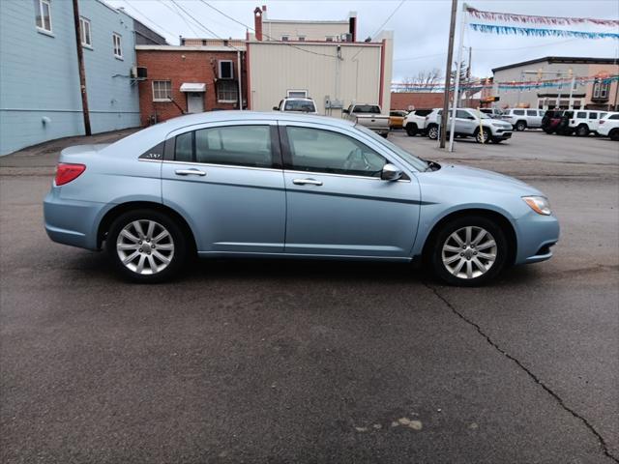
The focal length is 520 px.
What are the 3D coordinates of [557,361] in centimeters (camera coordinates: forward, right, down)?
(358, 172, 90)

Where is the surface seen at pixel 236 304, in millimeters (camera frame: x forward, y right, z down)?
(4523, -640, 631)

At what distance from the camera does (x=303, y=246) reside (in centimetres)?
493

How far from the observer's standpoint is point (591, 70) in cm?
6275

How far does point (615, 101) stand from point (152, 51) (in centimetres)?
5337

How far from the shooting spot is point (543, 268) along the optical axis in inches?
227

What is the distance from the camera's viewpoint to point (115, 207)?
190 inches

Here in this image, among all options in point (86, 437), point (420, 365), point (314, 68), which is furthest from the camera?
point (314, 68)

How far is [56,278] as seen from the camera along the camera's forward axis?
5105 millimetres

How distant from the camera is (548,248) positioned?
5184mm

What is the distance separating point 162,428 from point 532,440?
196cm

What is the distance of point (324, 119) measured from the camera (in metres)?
5.21

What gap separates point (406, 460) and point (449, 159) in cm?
1619

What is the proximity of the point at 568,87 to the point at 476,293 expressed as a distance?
64166mm

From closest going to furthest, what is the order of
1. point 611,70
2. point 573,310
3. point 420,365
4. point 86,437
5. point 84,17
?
point 86,437 < point 420,365 < point 573,310 < point 84,17 < point 611,70

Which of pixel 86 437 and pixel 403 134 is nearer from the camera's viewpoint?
pixel 86 437

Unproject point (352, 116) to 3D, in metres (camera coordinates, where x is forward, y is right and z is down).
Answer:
(26.72, 2.23, -5.98)

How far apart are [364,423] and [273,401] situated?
1.80ft

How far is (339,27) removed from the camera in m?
41.1

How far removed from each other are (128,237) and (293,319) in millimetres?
1843

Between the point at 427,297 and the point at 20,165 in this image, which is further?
the point at 20,165

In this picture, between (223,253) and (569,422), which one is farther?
(223,253)

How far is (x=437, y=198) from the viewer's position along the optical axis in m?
4.86
